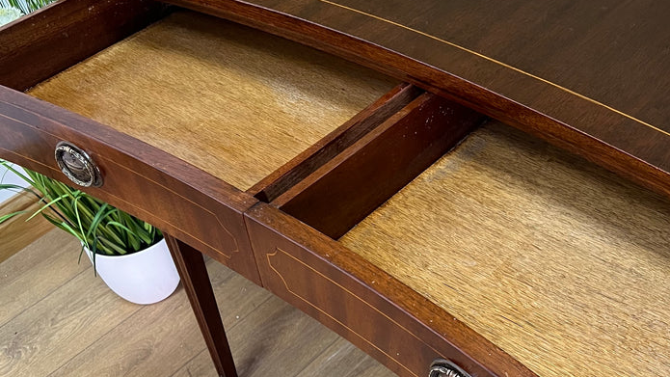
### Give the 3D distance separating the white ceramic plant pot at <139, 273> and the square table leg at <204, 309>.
~0.29 metres.

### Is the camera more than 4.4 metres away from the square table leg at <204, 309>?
Nope.

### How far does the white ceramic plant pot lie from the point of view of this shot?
~2.15 metres.

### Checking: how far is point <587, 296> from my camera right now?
~1.38 metres.

